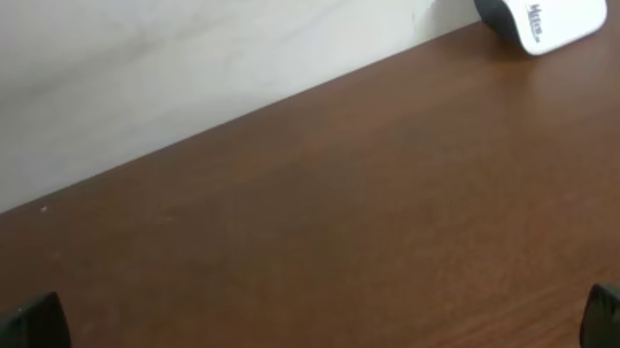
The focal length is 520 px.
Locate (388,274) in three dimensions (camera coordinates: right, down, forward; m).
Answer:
(0.053, 0.066, 0.352)

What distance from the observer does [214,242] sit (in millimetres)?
460

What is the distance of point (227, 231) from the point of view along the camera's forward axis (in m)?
0.47

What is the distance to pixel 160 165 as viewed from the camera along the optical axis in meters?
0.63

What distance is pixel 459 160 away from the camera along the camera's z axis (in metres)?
0.42

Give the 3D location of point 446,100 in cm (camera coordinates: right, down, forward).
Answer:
(13.3, -7.1, 49.8)

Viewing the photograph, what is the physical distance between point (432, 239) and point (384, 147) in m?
0.14

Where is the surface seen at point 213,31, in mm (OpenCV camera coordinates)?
(-111, -165, 596)

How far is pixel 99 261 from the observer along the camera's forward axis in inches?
19.98

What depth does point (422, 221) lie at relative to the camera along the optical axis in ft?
1.24

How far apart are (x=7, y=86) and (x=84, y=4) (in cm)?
14.2

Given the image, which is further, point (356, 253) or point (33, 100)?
point (33, 100)

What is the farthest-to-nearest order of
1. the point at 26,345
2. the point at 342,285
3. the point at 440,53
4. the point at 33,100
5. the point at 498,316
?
the point at 33,100
the point at 440,53
the point at 342,285
the point at 498,316
the point at 26,345

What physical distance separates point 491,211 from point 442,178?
0.193ft

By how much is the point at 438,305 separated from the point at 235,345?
0.446 ft

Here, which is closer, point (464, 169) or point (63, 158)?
point (464, 169)

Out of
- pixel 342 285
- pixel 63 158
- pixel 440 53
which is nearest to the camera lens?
pixel 342 285

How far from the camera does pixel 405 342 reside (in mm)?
306

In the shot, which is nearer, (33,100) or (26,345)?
(26,345)

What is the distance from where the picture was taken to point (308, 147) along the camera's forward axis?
20.85 inches

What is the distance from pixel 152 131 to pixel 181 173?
10.0cm

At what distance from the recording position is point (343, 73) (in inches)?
25.18

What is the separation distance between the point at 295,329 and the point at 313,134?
247mm
